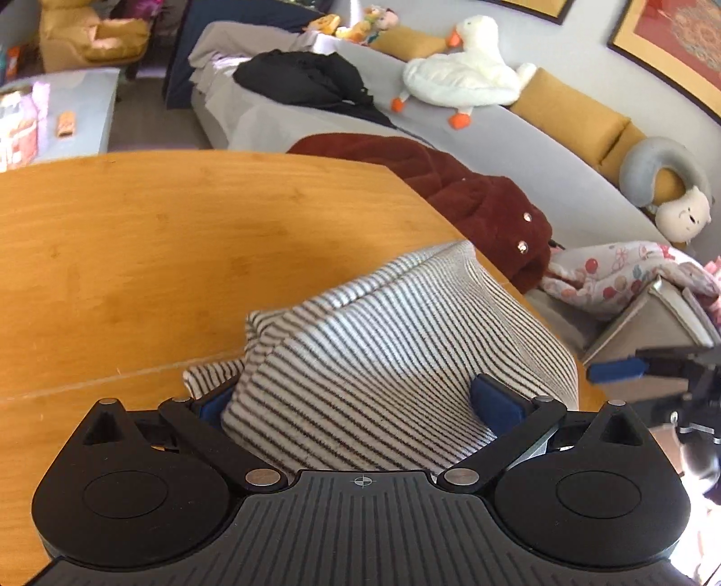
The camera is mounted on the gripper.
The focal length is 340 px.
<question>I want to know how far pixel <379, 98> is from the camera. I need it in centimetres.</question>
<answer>124.2 centimetres</answer>
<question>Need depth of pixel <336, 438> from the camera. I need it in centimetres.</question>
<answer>9.8 centimetres</answer>
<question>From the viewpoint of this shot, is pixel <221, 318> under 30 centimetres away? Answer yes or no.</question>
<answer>yes</answer>
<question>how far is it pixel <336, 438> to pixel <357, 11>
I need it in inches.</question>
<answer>92.6 inches</answer>
